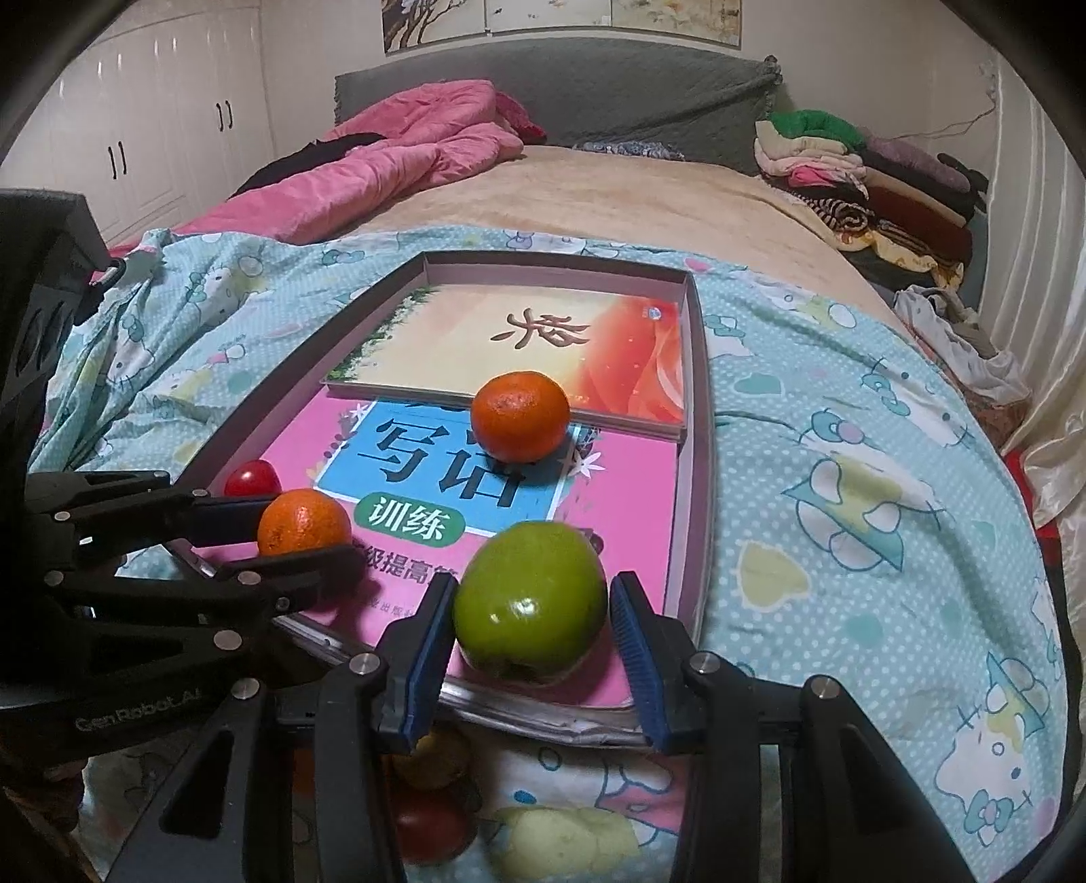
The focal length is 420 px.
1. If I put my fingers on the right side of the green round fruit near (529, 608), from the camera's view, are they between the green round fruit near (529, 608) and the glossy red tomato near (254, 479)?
no
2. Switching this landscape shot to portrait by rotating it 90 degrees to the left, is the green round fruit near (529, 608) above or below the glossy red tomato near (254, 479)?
above
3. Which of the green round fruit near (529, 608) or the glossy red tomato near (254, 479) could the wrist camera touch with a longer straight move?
the glossy red tomato
